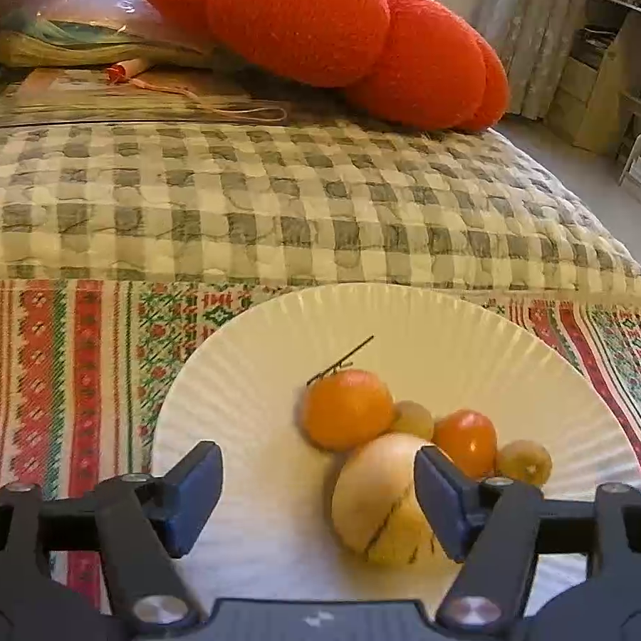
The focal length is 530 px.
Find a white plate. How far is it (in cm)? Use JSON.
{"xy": [442, 352], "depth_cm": 26.6}
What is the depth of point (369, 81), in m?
0.360
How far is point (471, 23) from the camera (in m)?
1.933
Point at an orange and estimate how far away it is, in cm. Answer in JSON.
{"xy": [347, 407], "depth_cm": 21.4}
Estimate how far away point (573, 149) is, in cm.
196.2
